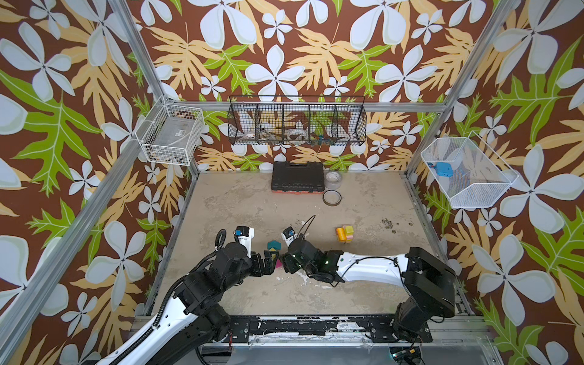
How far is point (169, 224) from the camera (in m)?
1.025
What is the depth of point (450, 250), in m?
0.953
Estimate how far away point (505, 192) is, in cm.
68.8
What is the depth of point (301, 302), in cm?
82.0
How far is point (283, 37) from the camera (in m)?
0.764
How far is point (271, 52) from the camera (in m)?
0.798
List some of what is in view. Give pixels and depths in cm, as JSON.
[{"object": "black plastic tool case", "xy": [286, 177], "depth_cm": 115.5}, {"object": "clear glass jar", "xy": [332, 179], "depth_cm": 118.7}, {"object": "black wire basket", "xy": [264, 120], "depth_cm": 99.0}, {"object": "white tape roll", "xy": [296, 133], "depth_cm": 100.3}, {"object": "white wire basket", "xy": [170, 134], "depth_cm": 87.1}, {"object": "brown tape ring", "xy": [331, 198], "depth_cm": 110.6}]
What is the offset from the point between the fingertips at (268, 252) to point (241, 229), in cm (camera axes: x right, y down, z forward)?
-6.8, -8.8, -8.6
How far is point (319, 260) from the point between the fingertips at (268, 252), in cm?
17.9
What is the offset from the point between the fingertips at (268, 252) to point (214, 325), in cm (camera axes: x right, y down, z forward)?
-14.3, 18.4, -9.4
